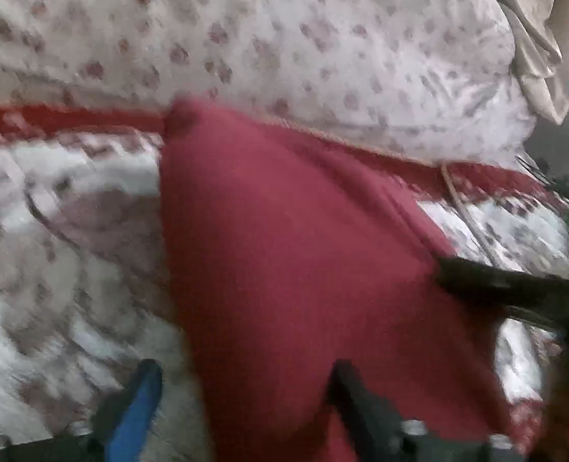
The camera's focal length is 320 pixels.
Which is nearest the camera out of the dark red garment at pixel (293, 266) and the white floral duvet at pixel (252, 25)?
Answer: dark red garment
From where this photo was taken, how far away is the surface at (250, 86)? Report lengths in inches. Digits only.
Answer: 16.0
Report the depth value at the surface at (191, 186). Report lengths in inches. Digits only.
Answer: 5.7
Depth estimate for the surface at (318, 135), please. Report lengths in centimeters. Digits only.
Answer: 47.0
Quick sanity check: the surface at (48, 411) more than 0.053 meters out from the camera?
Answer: Yep.
